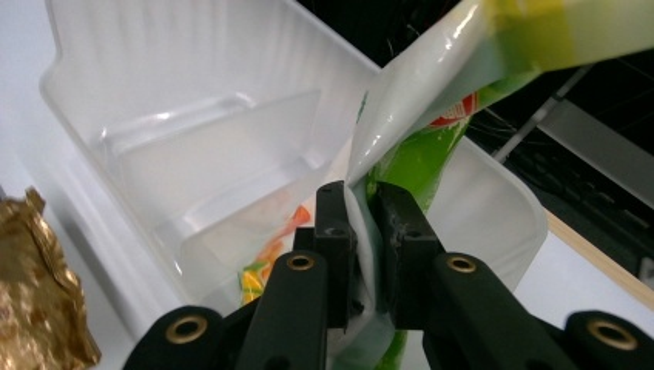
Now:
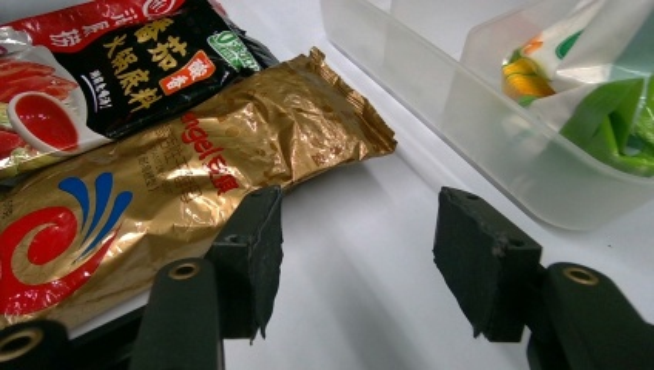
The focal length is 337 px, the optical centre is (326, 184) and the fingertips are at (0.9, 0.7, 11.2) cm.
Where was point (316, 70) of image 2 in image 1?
[28, 223]
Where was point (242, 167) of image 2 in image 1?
out of view
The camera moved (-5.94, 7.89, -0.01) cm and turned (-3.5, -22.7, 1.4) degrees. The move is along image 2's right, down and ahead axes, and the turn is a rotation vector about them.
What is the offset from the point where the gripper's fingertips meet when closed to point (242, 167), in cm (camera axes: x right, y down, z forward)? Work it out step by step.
Match in image 1: out of view, so can't triangulate
Estimated depth ≈ 14.9 cm
Right of the camera = (x - centre x) × depth / focal length = (242 - 326) × 14.9 / 337 = -3.7 cm
Down from the camera = (y - centre y) × depth / focal length = (167 - 184) × 14.9 / 337 = -0.8 cm
Offset = (right, down, depth) - fingertips = (-3.7, -0.8, 14.9) - (0.9, 0.7, 11.2) = (-4.6, -1.5, 3.7) cm
Between the fingers? no
